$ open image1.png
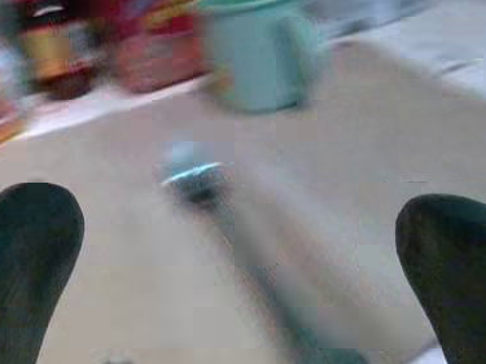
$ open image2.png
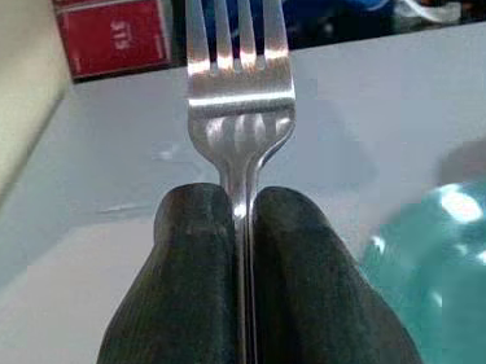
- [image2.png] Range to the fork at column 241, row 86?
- 12.8 cm
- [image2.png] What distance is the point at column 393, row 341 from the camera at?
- 6.5 cm
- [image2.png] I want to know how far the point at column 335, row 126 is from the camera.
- 50.0 cm
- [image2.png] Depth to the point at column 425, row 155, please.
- 43.2 cm
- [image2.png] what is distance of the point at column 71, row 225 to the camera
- 40.2 cm
